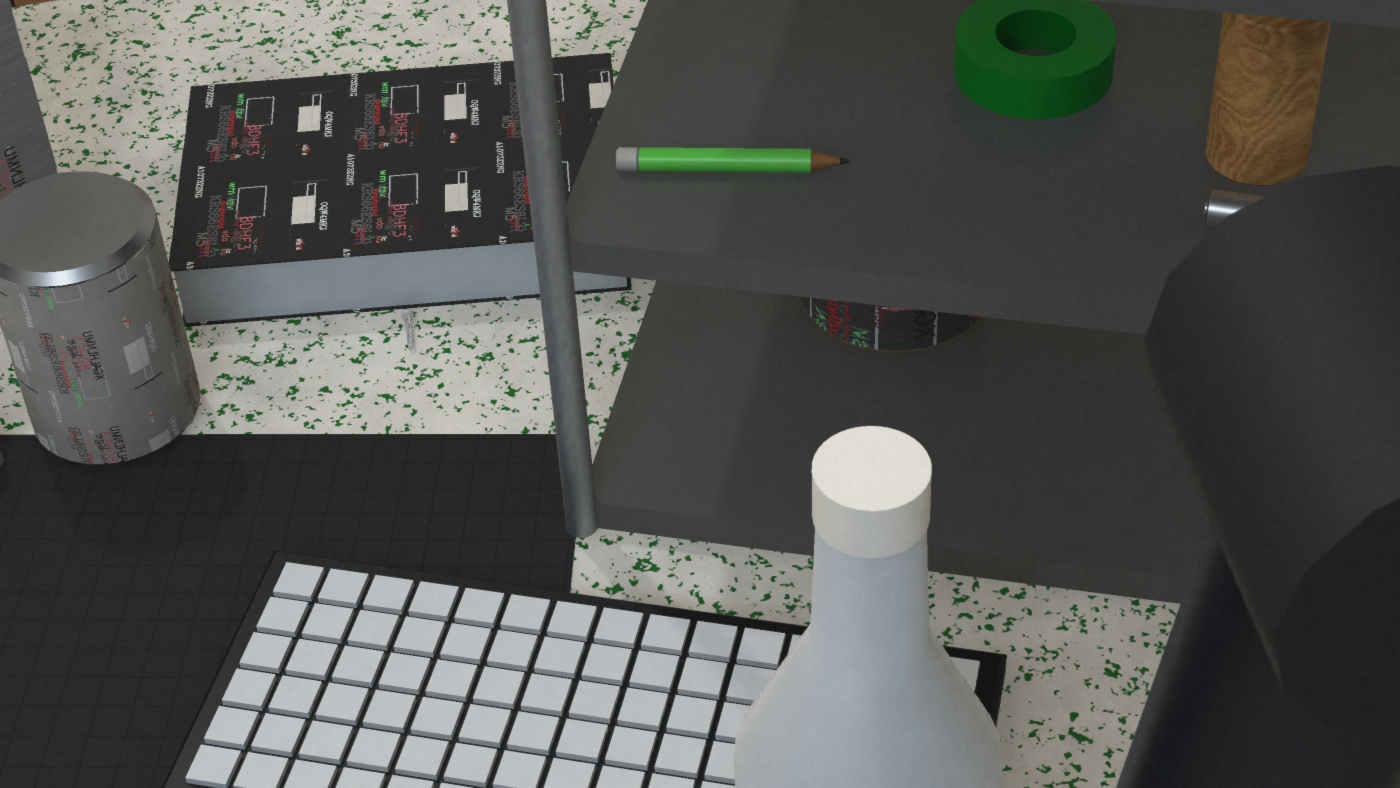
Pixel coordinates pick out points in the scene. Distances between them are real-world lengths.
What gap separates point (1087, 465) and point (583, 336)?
0.241 m

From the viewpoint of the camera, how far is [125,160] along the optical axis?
120.3cm

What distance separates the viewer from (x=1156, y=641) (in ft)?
3.109

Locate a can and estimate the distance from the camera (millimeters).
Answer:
(94, 319), 982 millimeters

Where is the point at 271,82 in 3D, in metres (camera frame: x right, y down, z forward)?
(-0.212, -0.154, 1.188)

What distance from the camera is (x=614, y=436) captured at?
40.21 inches

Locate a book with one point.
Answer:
[369, 191]

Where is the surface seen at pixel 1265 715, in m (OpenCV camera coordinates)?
(0.102, 0.058, 0.431)

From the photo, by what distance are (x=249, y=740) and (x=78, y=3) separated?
55.2 centimetres

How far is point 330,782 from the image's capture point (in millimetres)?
891

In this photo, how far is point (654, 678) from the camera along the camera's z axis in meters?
0.920

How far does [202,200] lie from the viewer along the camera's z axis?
1.121m

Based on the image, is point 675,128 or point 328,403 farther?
point 328,403

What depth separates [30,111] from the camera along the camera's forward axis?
42.91 inches

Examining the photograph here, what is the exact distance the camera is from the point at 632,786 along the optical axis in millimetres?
883

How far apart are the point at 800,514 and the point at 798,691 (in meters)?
0.339

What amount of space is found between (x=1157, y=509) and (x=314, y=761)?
352mm

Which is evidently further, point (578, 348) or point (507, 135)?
point (507, 135)

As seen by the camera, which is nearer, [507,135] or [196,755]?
[196,755]
